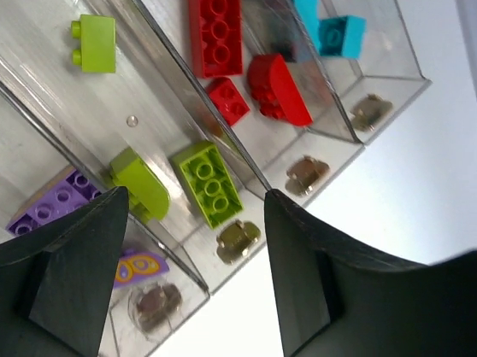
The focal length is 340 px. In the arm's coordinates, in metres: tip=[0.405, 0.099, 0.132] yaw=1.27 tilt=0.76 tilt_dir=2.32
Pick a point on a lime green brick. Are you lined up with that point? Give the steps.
Lime green brick: at (130, 172)
Spot straight below the gripper: (138, 151)
Offset right in the picture ≈ -0.010 m
Offset up in the picture ≈ -0.011 m
Picture right, in the arm's axes = (cos(yaw), sin(yaw)) = (cos(1.27), sin(1.27)) = (0.296, 0.955)
Picture up, in the arm's axes = (-sin(yaw), cos(yaw)) = (-0.955, 0.296)
Move = offset right × picture right + offset up × picture up = -0.010 × (0.296, 0.955) + (-0.011) × (-0.955, 0.296) = (0.008, -0.013) m
Goal = tip + move = (0.405, 0.099) + (0.008, -0.013) = (0.413, 0.086) m
Distance to move = √(0.008² + (-0.013)²) = 0.015 m
Lined up (within 0.02 m)? 0.015 < 0.02, so yes
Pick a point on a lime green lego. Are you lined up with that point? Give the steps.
Lime green lego: at (94, 30)
Spot straight below the gripper: (138, 151)
Offset right in the picture ≈ -0.027 m
Offset up in the picture ≈ 0.077 m
Picture right, in the arm's axes = (cos(yaw), sin(yaw)) = (cos(1.27), sin(1.27)) = (0.296, 0.955)
Picture up, in the arm's axes = (-sin(yaw), cos(yaw)) = (-0.955, 0.296)
Move = offset right × picture right + offset up × picture up = -0.027 × (0.296, 0.955) + 0.077 × (-0.955, 0.296) = (-0.082, -0.003) m
Goal = tip + move = (0.405, 0.099) + (-0.082, -0.003) = (0.323, 0.096) m
Distance to move = √((-0.082)² + (-0.003)²) = 0.082 m
Lined up (within 0.02 m)? 0.082 ≥ 0.02, so no
